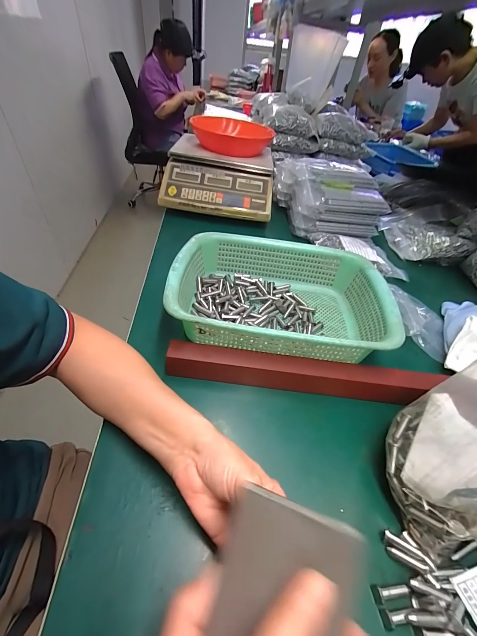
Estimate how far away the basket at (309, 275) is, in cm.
41.2
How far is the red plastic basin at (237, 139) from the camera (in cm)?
72.5
